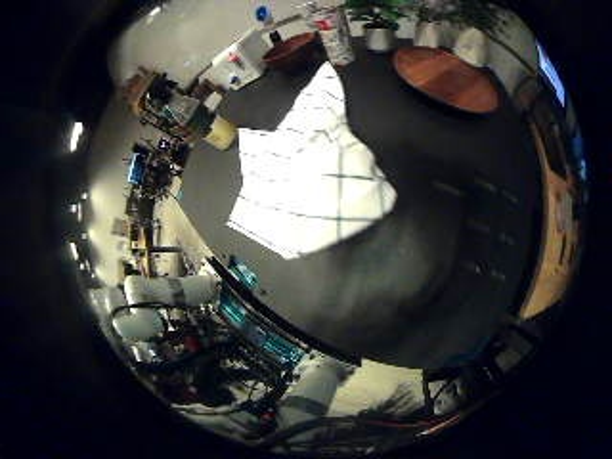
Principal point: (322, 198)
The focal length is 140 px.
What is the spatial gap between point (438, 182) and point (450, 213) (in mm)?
51

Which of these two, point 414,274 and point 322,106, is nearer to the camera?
point 414,274

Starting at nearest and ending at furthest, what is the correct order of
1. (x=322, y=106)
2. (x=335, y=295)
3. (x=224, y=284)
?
(x=335, y=295) → (x=322, y=106) → (x=224, y=284)

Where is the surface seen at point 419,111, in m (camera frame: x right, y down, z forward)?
(0.183, -0.163, 0.224)

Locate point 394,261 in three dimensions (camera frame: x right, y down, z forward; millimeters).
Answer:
(100, 97, 185)

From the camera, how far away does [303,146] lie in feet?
0.75

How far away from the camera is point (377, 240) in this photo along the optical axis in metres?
0.20

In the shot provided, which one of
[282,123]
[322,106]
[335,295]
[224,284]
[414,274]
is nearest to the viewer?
[414,274]

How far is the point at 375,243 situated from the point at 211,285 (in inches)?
20.51

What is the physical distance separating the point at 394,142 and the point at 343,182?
13.2cm

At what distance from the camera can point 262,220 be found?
0.23 metres

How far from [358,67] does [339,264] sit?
18.42 inches

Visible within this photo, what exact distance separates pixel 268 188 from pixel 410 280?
0.920 ft

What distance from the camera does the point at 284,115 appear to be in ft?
1.06

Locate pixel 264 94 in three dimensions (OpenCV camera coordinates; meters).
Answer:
(-0.201, -0.326, 0.381)

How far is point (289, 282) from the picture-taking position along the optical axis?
22.3 cm

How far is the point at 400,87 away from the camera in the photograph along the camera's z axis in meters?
0.25

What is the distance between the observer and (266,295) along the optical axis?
0.751 feet

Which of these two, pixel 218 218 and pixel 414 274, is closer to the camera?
pixel 414 274

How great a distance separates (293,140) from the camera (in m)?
0.24

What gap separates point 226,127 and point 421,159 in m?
0.47

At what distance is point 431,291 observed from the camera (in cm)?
15.5
